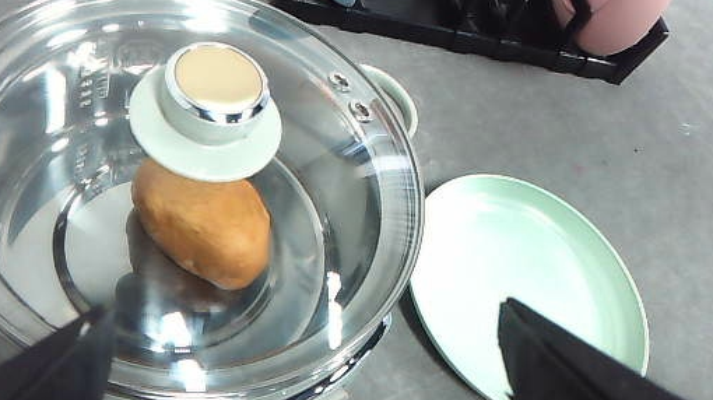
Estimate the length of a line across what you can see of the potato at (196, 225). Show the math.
Physical size ≈ 7.6 cm
Endpoints: (139, 213), (268, 242)
Size in pixels = √((268 - 139)² + (242 - 213)²) = 132 px
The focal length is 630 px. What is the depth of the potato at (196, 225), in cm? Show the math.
Distance = focal length · physical size / size in pixels = 630 · 7.6 / 132 = 36.3 cm
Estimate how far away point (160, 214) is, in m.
0.349
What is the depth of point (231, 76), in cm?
28.3
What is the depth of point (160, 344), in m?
0.372
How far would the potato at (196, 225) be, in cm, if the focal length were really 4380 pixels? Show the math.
Distance = focal length · physical size / size in pixels = 4380 · 7.6 / 132 = 252.2 cm
